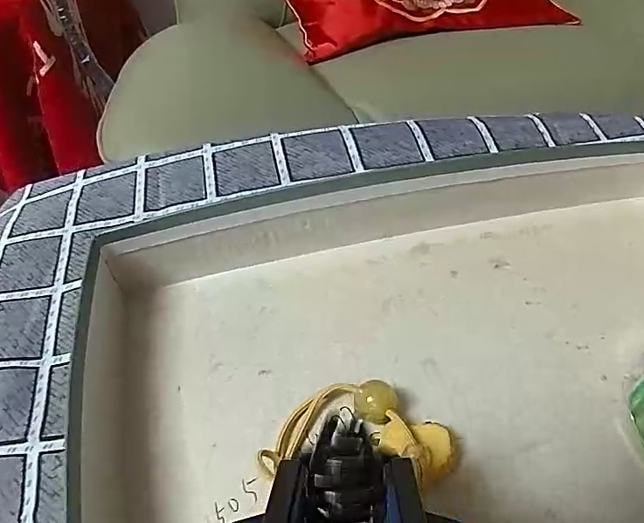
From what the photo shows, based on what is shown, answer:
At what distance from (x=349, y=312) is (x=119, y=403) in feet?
0.301

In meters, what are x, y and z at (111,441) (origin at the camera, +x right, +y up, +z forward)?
(-0.069, -0.056, 0.159)

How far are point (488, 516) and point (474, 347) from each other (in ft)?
0.210

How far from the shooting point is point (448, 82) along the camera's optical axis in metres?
0.575

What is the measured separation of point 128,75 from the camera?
0.580 metres

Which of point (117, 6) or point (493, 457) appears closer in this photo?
point (493, 457)

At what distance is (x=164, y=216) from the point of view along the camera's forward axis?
0.210 metres

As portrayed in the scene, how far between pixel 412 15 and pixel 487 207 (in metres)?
0.538

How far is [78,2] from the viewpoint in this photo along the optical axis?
0.870m

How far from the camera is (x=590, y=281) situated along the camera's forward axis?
8.16 inches

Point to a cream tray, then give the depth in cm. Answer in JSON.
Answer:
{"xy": [517, 283], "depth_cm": 20.9}

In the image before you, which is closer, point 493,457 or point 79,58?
point 493,457

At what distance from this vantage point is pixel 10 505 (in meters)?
0.152

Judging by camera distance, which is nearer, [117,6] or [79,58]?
[79,58]

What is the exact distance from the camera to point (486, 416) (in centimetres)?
16.5

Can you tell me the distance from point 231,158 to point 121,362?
0.144m

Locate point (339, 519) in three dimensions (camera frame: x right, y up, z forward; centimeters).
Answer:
(0.3, -5.4, 10.5)

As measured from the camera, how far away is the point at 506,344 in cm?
18.7
